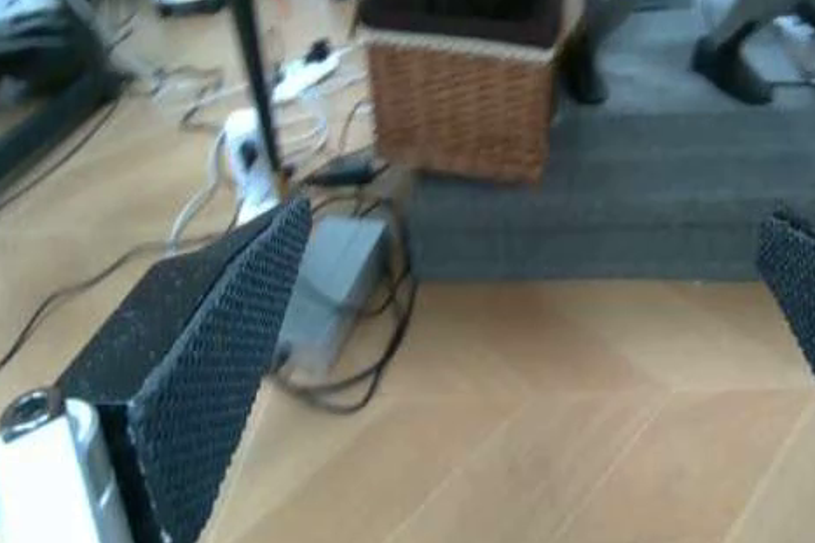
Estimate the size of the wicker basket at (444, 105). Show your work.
Real size ≈ 29.2 cm
Edge pixels: (374, 98), (550, 116)
Size in the image = √((550 - 374)² + (116 - 98)²) = 177 px
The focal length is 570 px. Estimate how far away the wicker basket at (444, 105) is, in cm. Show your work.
Depth = focal length × real size / size in the image = 570 × 29.2 / 177 = 94.0 cm
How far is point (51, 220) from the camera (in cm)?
128.5
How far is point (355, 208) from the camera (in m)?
1.19
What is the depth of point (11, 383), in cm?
93.3
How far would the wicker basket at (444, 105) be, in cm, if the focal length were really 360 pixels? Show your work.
Depth = focal length × real size / size in the image = 360 × 29.2 / 177 = 59.4 cm
